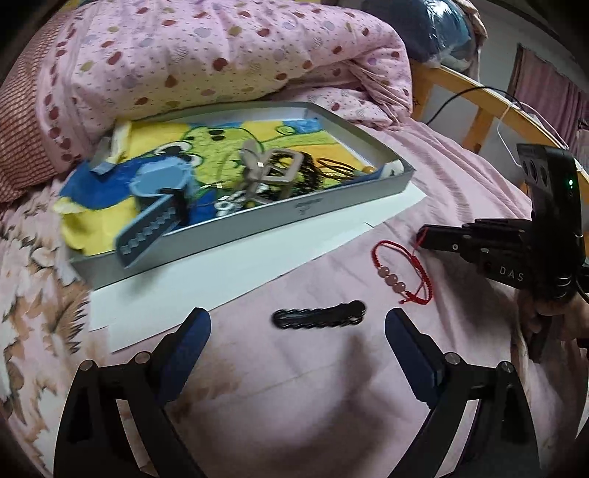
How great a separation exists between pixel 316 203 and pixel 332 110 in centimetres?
31.0

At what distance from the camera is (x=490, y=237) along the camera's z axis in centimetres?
15.5

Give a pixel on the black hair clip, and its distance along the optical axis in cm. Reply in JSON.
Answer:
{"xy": [318, 318], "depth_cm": 13.4}

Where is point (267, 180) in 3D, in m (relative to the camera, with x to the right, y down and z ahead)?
(-0.021, -0.050, 0.162)

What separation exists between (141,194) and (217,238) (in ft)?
0.21

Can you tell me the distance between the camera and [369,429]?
0.292ft

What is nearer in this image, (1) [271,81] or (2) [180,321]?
(2) [180,321]

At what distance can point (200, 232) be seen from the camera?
5.44 inches

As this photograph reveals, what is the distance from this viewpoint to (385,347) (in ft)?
0.41

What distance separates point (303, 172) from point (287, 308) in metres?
0.15

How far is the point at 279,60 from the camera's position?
0.763 ft

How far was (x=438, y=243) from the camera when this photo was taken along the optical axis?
16.9 cm

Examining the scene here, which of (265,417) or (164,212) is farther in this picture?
(164,212)

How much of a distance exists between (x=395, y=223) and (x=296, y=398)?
18.3cm

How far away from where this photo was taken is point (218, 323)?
0.12 metres

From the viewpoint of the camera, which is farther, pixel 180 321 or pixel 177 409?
pixel 180 321

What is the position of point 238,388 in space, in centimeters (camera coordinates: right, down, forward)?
(-3.0, 7.3, 9.8)

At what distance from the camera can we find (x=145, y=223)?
0.10 metres
